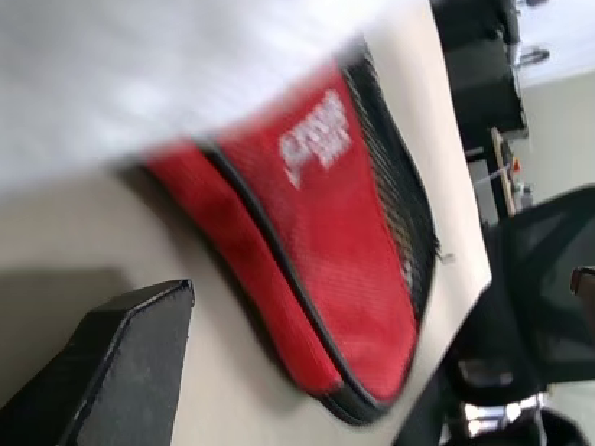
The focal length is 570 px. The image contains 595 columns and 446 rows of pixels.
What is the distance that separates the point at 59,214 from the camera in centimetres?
9.3

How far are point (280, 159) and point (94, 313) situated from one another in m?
0.06

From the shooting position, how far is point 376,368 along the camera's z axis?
16.2 cm

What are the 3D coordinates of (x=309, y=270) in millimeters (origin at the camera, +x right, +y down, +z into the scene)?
(3, 11, 135)

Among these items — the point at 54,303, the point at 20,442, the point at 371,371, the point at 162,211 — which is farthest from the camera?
the point at 371,371

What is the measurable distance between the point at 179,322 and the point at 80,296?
0.02 m

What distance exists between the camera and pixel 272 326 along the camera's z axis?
0.437ft

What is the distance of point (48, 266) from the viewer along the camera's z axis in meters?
0.09

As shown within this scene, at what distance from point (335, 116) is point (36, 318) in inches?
4.00

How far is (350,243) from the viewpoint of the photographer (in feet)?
0.53

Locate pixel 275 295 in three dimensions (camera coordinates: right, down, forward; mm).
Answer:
(-5, 16, 127)

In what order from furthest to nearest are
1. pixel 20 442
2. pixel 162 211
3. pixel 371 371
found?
pixel 371 371, pixel 162 211, pixel 20 442

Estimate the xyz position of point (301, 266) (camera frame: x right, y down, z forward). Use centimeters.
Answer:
(0.1, 1.0, 13.2)

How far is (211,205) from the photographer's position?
114 mm

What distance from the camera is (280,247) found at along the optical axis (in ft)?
0.41

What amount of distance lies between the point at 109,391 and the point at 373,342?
0.356ft

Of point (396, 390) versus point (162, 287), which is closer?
point (162, 287)

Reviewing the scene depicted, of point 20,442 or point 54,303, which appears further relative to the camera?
point 54,303

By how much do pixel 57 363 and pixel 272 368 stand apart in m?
0.08

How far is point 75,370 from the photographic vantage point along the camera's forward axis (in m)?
0.07

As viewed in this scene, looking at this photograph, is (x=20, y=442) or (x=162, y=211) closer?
(x=20, y=442)

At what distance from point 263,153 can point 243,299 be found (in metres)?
0.04

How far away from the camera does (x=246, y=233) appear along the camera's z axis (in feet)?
0.39
